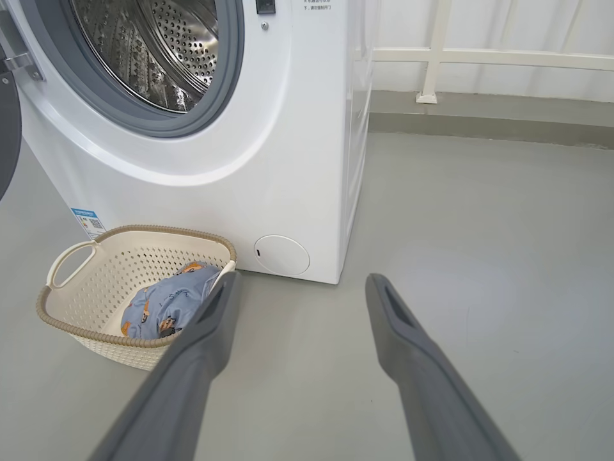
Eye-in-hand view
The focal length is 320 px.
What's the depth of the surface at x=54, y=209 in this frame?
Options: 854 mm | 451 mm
854 mm
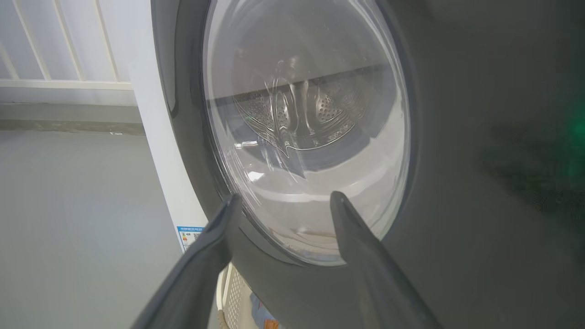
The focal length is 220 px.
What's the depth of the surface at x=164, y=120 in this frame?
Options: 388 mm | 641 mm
388 mm
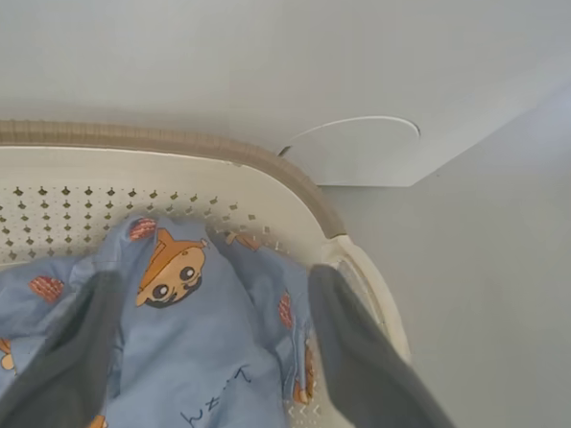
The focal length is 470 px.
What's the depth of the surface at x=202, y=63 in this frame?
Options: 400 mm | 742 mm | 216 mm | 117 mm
216 mm
